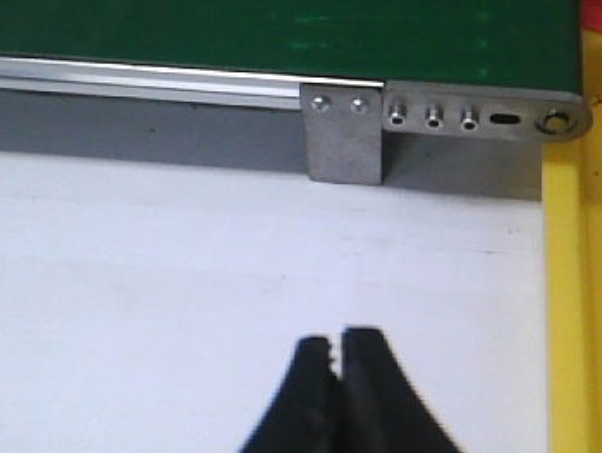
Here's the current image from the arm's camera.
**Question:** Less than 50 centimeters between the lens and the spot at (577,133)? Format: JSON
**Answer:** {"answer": true}

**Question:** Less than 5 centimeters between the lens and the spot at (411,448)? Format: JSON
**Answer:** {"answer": false}

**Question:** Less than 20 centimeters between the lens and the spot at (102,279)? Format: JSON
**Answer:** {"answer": false}

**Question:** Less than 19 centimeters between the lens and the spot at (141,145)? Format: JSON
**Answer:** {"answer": false}

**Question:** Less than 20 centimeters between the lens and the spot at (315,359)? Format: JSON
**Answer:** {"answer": true}

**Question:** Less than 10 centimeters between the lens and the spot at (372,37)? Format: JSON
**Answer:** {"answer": false}

